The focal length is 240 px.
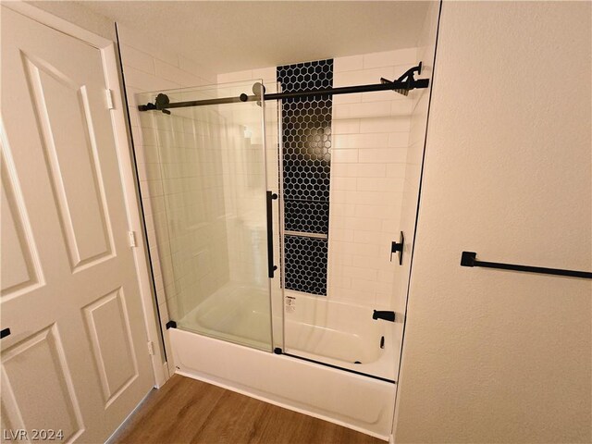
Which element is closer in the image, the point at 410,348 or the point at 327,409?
the point at 410,348

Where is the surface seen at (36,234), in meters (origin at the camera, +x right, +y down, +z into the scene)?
(-1.06, 0.05, 0.97)

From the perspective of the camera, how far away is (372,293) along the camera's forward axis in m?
1.97

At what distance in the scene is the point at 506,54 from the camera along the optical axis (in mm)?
739

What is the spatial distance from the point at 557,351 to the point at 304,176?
1.65 meters

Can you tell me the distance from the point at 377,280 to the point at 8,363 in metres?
2.05

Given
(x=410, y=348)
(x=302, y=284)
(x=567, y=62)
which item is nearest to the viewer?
(x=567, y=62)

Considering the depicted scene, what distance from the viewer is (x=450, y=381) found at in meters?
1.03

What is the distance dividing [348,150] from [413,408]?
1598 millimetres

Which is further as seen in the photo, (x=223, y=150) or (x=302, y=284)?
(x=302, y=284)

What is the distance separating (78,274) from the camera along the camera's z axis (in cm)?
114

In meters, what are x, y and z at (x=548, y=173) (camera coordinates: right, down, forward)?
(0.84, -0.16, 0.78)

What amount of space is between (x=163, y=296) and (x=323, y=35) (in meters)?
1.96

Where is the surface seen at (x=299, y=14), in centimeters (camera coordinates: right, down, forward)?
(2, -102, 116)

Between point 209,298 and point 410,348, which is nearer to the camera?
point 410,348

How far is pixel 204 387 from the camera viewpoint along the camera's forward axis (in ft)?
5.51

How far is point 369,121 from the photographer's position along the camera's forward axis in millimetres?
1713

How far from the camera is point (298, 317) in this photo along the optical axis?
7.17 ft

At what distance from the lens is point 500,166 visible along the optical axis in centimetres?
81

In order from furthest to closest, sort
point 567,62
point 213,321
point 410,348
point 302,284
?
point 302,284 → point 213,321 → point 410,348 → point 567,62

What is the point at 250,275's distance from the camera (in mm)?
1607

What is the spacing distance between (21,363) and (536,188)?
204 centimetres

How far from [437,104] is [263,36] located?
1.11 m
